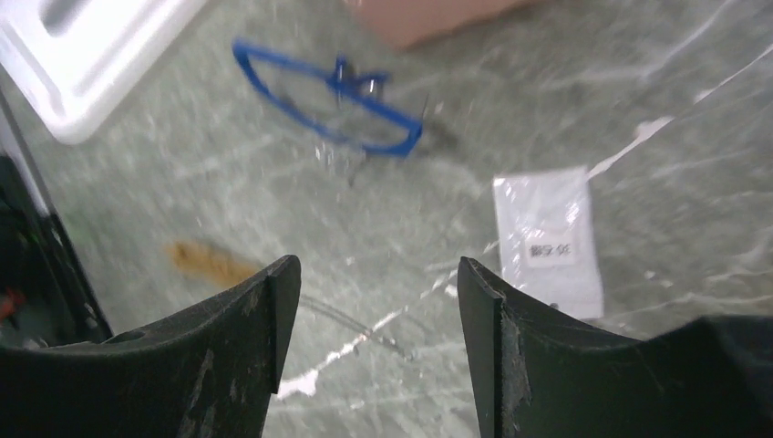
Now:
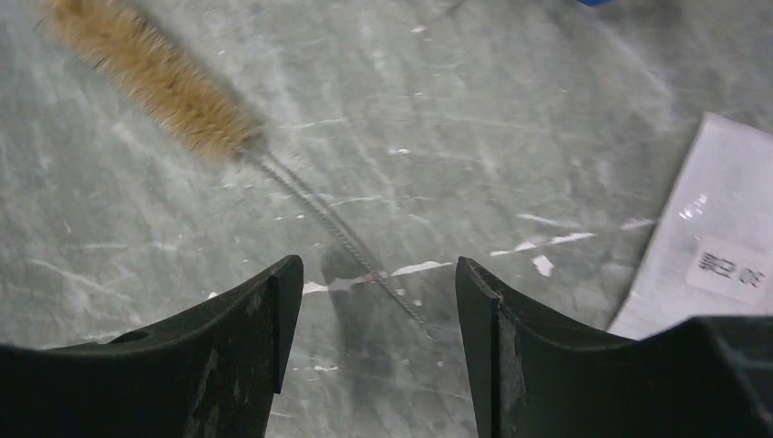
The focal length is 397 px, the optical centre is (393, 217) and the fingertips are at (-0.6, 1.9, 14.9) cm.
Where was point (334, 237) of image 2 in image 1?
[334, 321]
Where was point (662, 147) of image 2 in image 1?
[481, 202]
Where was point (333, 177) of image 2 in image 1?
[323, 288]
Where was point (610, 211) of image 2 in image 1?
[472, 246]
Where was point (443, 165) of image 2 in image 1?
[375, 258]
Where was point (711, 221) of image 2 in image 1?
[525, 229]
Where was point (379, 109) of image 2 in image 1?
[334, 244]
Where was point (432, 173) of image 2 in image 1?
[371, 265]
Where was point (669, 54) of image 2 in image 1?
[461, 158]
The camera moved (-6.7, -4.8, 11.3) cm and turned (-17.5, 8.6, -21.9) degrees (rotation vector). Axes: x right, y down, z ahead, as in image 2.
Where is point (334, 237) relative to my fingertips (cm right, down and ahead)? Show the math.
Same point in image 1: (334, 321)
Lens distortion: small
With the camera's turn undone = (334, 321) rotated by (17.5, -8.6, 21.9) degrees = (262, 160)
Parallax in y = 160 - 237 = -77 px
Pixels from centre = 160 - 217 = -57 px
Depth = (focal length * move down - pixels from centre * move ahead) / parallax = (397 * (-4.8) - (-57) * 11.3) / (-77) = (-1905.6 - (-644.1)) / (-77) = -1261.5 / (-77) = 16.4 cm
Right of the camera = (x - centre x) * depth / focal length = (334 - 393) * 16.4 / 397 = -2.4 cm
Down from the camera = (y - centre y) * depth / focal length = (237 - 217) * 16.4 / 397 = 0.8 cm
From the fingertips = (right, down, depth) - fingertips = (-2.4, 0.8, 16.4) - (-0.6, 1.9, 14.9) = (-1.8, -1.1, 1.5) cm
Between the fingers? no
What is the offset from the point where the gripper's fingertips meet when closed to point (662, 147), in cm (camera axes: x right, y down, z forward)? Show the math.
Same point in image 1: (481, 202)
Lens distortion: small
With the camera's turn undone = (481, 202) rotated by (17.5, -8.6, 21.9) degrees = (446, 104)
Parallax in x = 446 - 662 = -216 px
Pixels from centre = 446 - 393 = 53 px
Depth = (focal length * move right - pixels from centre * move ahead) / parallax = (397 * (-6.7) - 53 * 11.3) / (-216) = (-2659.9 - 598.9) / (-216) = -3258.8 / (-216) = 15.1 cm
Right of the camera ~ 10.4 cm
Down from the camera ~ -2.7 cm
From the fingertips = (right, down, depth) - fingertips = (10.4, -2.7, 15.1) - (-0.6, 1.9, 14.9) = (11.0, -4.6, 0.2) cm
Between the fingers? no
